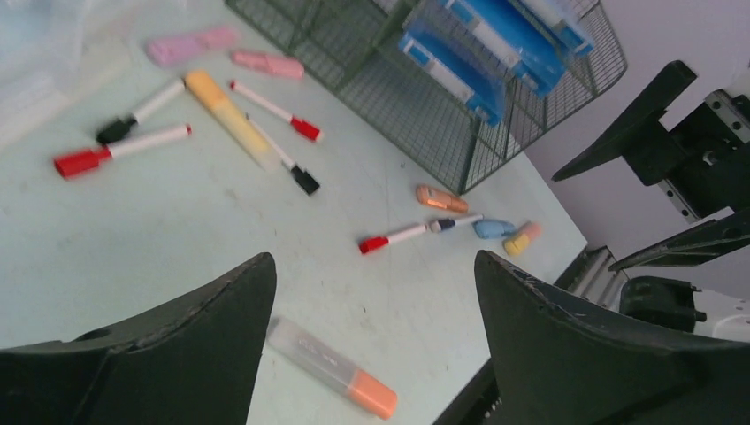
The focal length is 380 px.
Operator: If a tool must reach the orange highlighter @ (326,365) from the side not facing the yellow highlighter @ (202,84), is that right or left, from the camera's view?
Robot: right
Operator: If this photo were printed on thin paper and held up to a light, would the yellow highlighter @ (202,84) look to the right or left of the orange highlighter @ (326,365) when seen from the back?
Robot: right
